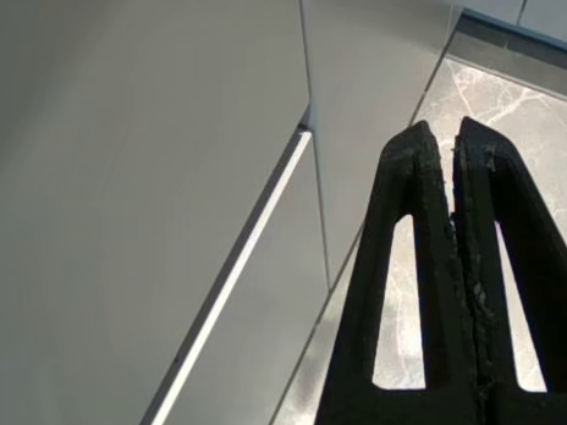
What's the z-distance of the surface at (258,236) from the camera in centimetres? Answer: 42.9
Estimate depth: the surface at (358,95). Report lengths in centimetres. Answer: 52.5
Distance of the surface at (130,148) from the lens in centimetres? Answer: 25.2
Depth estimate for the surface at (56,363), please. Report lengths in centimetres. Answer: 26.7
